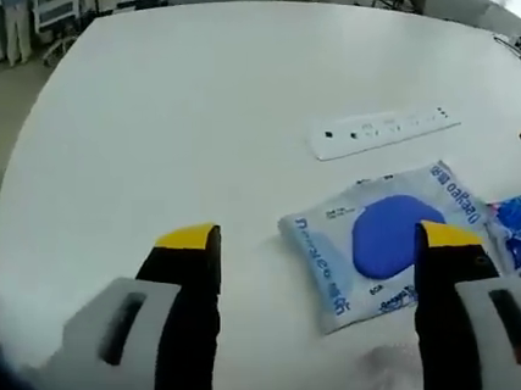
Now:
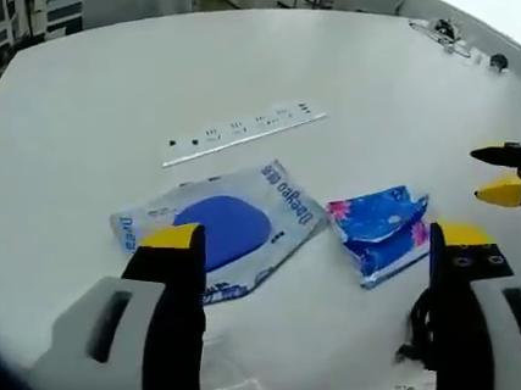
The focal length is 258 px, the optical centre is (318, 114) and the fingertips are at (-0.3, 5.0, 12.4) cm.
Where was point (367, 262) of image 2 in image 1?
[517, 259]
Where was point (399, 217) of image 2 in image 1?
out of view
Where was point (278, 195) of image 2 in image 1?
[448, 195]
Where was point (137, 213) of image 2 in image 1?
[312, 214]
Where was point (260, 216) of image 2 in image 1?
[437, 216]
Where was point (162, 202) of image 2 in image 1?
[340, 202]
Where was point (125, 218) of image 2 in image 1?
[299, 220]
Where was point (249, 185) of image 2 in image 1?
[421, 185]
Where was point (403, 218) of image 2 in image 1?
out of view
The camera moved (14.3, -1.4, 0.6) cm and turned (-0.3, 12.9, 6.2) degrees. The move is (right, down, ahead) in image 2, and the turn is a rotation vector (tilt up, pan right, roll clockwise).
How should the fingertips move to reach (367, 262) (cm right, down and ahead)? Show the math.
In image 1: (517, 259)
Lens distortion: too large to triangulate
Depth ≈ 23.6 cm
Right of the camera ≈ 5.2 cm
Down from the camera ≈ 15.6 cm
From the fingertips = (right, down, depth) - fingertips = (5.2, 15.6, 23.6) - (-0.3, 5.0, 12.4) = (5.5, 10.6, 11.2) cm
Would the fingertips close on that exact spot? no
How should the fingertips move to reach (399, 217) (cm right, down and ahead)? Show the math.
In image 1: out of view, so can't triangulate
Depth ≈ 29.2 cm
Right of the camera ≈ 10.1 cm
Down from the camera ≈ 12.8 cm
From the fingertips = (right, down, depth) - fingertips = (10.1, 12.8, 29.2) - (-0.3, 5.0, 12.4) = (10.4, 7.8, 16.8) cm
Would the fingertips close on that exact spot? no
